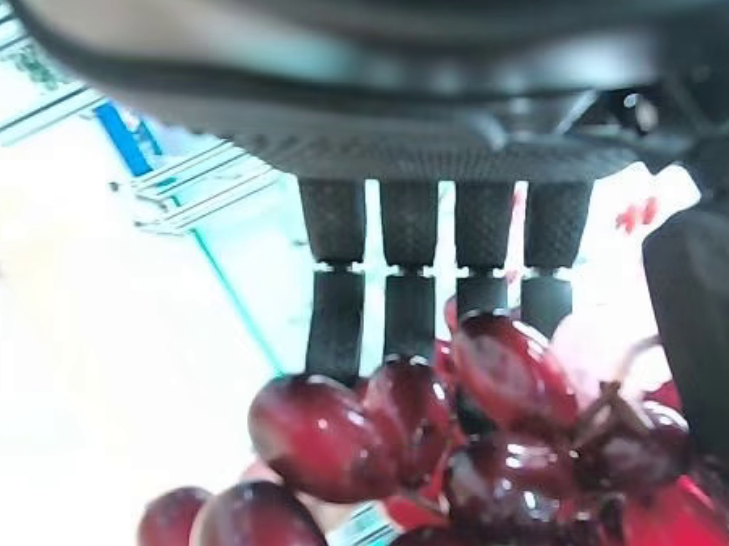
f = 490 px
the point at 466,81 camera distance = 5.4 centimeters.
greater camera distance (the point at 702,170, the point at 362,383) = The point at 362,383.
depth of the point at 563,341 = 8.9 centimeters.
